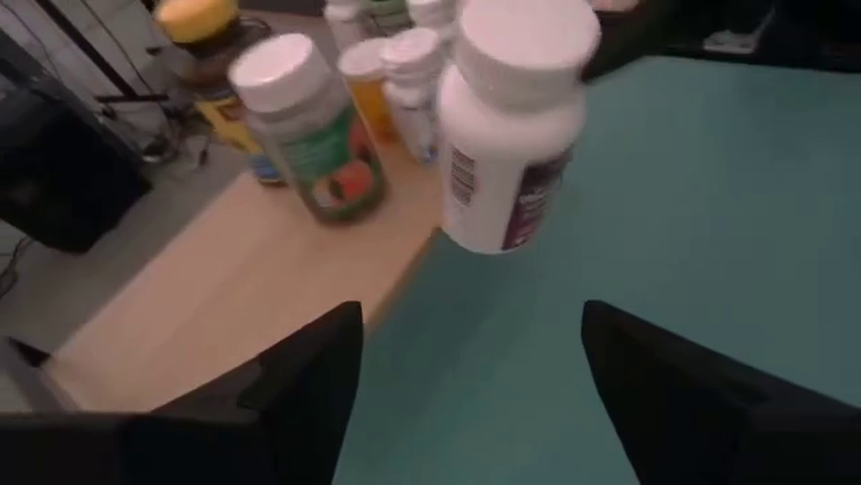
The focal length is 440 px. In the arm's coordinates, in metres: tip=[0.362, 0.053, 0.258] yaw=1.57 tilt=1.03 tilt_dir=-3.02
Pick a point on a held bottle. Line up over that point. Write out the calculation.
Held bottle: pixel (511, 135)
Where the gripper would land: below the picture
Error right in the picture ≈ 0.018 m
Error up in the picture ≈ 0.083 m
Picture right, in the arm's axes = (cos(yaw), sin(yaw)) = (cos(1.57), sin(1.57)) = (0.001, 1.000)
Picture up, in the arm's axes = (-sin(yaw), cos(yaw)) = (-1.000, 0.001)
Move = error right × picture right + error up × picture up = 0.018 × (0.001, 1.000) + 0.083 × (-1.000, 0.001) = (-0.083, 0.018) m
Goal = tip + move = (0.362, 0.053) + (-0.083, 0.018) = (0.279, 0.071) m
Length of the move = √((-0.083)² + 0.018²) = 0.085 m
Lined up to begin with (within 0.02 m)? 0.085 ≥ 0.02, so no
